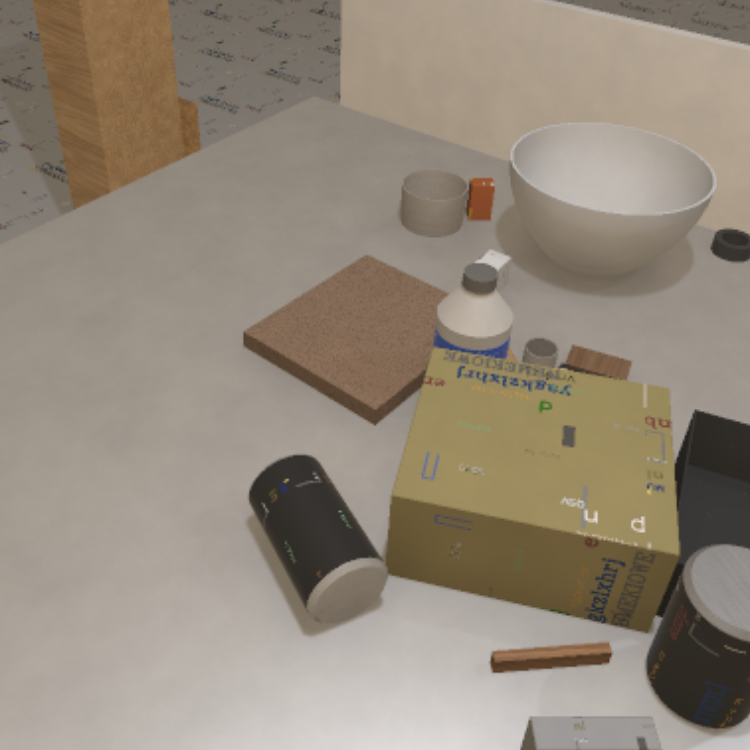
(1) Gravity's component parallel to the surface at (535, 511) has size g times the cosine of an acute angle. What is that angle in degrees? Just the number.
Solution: 90
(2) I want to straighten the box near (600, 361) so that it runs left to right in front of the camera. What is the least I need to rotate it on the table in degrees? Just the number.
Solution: 23
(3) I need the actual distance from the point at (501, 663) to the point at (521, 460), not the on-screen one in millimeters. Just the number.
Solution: 146
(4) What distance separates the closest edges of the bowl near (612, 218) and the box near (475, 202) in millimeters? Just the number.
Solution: 41
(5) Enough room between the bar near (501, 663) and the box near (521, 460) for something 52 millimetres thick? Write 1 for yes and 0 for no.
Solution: 0
